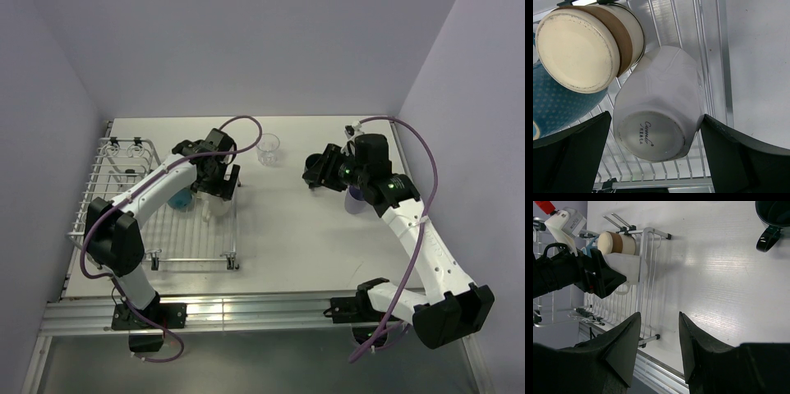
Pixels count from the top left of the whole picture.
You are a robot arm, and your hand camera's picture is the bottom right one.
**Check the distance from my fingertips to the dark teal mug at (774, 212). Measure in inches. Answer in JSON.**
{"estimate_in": 11.9}

